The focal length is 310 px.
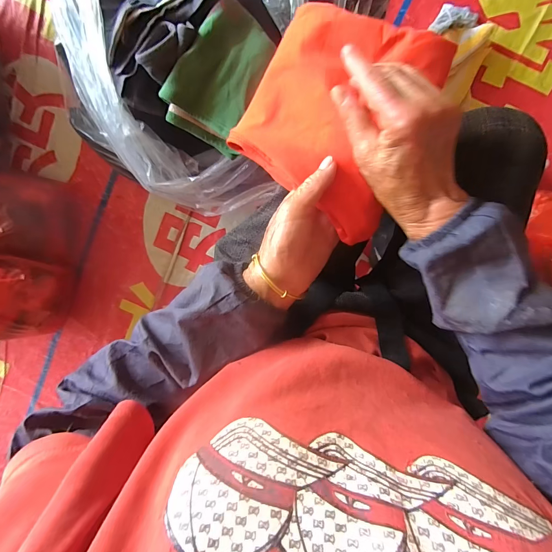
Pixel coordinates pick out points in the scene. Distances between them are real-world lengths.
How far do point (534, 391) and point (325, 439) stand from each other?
16.1 cm

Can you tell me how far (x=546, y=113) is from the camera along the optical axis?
686mm

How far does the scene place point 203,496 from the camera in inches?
6.68

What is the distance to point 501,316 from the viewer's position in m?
0.225

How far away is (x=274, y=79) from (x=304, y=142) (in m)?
0.078

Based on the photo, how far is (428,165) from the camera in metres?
0.222

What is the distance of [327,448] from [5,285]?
29.96 inches

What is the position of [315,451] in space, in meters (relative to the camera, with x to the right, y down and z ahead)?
(0.023, 0.100, 0.189)

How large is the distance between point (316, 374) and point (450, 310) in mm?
118

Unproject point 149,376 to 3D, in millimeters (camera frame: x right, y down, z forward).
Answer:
(-114, 88, 293)

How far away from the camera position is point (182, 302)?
0.301 m

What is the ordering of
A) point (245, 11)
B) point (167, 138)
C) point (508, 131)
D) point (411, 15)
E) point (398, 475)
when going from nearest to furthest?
point (398, 475) → point (508, 131) → point (245, 11) → point (167, 138) → point (411, 15)

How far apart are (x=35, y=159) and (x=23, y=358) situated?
582mm

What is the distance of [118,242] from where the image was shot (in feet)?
2.806

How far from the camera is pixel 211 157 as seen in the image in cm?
58.8

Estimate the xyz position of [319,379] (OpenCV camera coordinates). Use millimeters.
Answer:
(35, 79, 250)

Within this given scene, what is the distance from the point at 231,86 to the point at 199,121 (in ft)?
0.248

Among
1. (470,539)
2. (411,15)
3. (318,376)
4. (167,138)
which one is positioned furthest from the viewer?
(411,15)

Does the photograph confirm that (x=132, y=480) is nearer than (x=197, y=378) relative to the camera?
Yes

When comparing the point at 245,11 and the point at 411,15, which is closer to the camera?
the point at 245,11

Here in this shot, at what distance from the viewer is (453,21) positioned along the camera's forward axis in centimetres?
59.1

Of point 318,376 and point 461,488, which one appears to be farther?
point 318,376

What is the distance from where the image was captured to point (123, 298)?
90.6 cm
